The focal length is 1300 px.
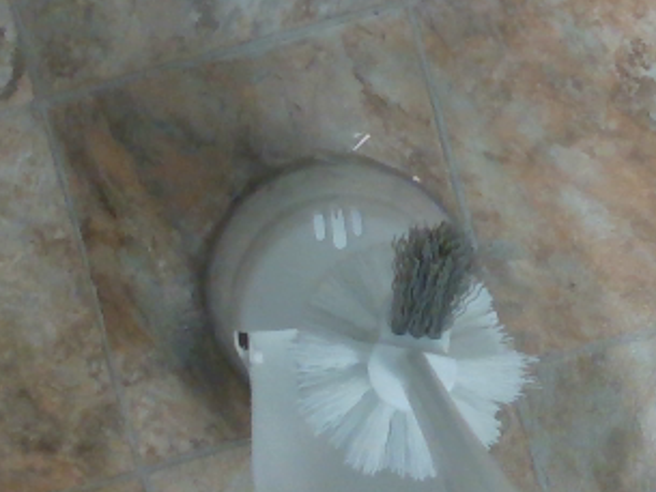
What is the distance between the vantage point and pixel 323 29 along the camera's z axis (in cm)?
67.8

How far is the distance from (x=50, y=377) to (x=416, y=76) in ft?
0.81

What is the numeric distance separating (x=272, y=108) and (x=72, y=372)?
174 mm

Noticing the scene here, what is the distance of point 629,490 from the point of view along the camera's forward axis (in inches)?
26.97

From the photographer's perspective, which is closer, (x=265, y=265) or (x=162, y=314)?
(x=265, y=265)

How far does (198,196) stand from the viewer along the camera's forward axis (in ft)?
2.24

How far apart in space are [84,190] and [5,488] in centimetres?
16.2

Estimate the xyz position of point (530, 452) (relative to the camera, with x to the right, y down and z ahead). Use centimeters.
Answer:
(10.5, 10.7, 68.6)

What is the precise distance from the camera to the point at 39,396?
68.6cm

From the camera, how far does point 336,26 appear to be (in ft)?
2.22

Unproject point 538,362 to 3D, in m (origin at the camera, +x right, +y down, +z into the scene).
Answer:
(0.109, 0.060, 0.683)

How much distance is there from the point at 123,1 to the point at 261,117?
0.311 ft

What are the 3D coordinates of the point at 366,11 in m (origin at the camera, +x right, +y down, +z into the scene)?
(0.020, -0.123, 0.677)

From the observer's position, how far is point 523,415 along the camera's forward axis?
685 millimetres

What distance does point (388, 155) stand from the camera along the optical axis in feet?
2.23

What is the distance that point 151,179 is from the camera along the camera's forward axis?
2.237 feet

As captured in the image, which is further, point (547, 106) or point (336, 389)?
point (547, 106)

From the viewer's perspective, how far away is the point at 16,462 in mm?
687

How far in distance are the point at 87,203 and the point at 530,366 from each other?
0.25 meters
